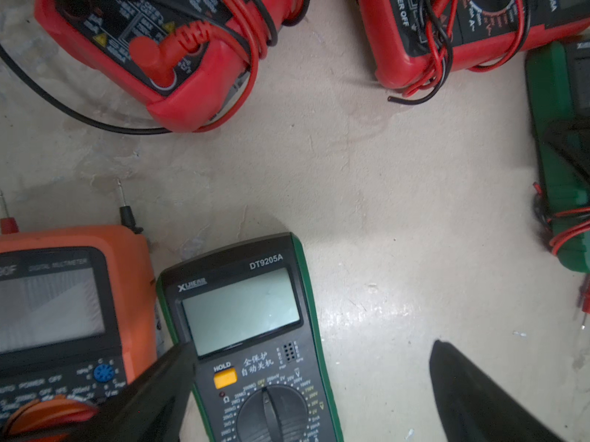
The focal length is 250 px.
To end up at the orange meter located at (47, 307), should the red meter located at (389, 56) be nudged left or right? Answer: left
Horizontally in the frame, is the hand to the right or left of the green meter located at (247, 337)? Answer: right
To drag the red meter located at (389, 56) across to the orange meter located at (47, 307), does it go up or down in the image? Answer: down
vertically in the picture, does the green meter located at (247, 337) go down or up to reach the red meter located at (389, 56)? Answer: up
